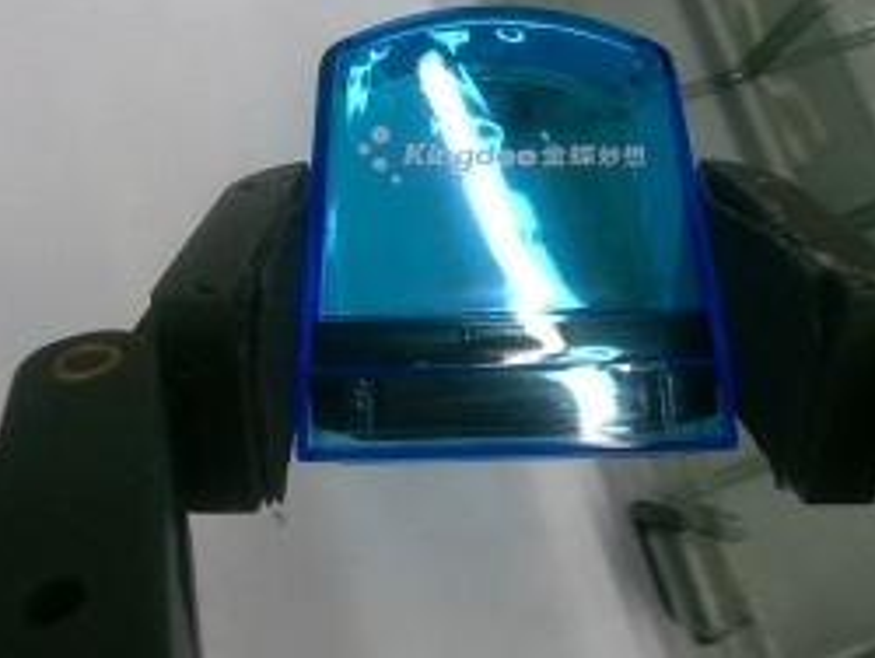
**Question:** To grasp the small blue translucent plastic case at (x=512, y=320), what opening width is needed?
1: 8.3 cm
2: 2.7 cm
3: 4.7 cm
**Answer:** 3

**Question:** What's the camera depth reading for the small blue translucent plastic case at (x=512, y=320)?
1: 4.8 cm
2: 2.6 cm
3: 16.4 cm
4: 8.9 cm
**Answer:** 4

